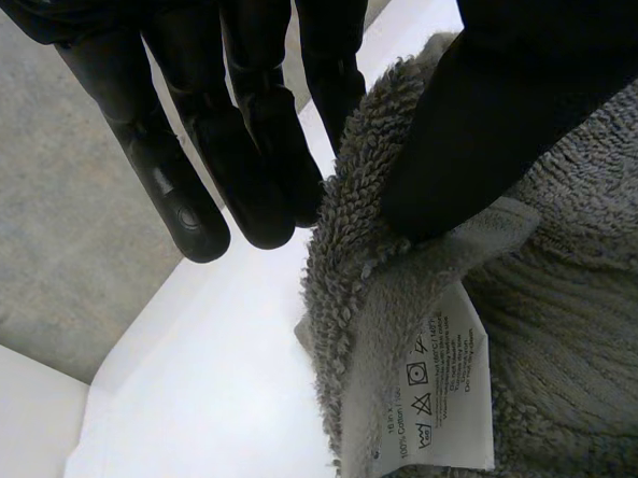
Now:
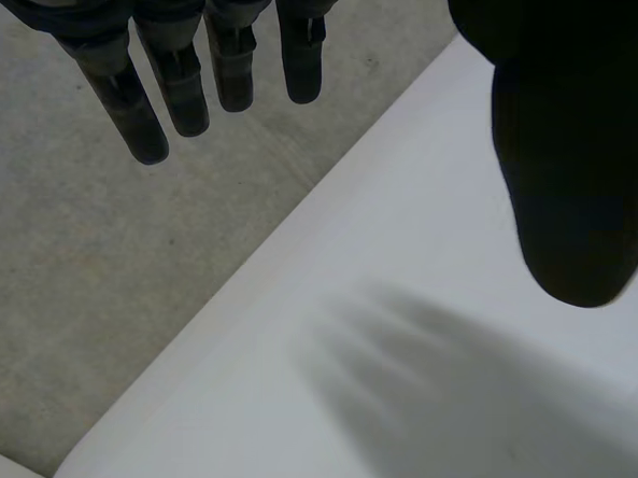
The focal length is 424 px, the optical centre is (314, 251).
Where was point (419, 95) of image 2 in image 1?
out of view
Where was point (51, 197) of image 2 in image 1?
[50, 93]
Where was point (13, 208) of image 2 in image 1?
[12, 106]
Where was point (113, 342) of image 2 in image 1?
[134, 249]
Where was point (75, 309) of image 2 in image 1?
[92, 215]
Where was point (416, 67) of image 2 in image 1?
out of view
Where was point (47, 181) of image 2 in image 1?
[44, 75]
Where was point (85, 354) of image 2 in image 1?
[107, 262]
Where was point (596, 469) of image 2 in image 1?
out of view
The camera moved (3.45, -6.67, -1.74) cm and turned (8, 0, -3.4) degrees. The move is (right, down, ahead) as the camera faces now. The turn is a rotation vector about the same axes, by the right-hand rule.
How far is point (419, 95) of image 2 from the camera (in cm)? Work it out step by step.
Same point in image 1: out of view, so can't triangulate
Estimated depth ≈ 61.6 cm
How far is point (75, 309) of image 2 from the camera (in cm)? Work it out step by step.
Same point in image 1: (92, 215)
Lens distortion: small
Without the rotation = (92, 215) rotated by (-8, 0, 3.4) degrees = (94, 261)
Disparity in y = 261 - 309 = -48 px
Pixels from centre = 261 - 251 = 10 px
Depth = (focal length × move down - pixels from centre × move ahead) / disparity = (424 × (-6.67) - 10 × (-1.74)) / (-48) = (-2828.08 - (-17.4)) / (-48) = -2810.68 / (-48) = 58.6 cm
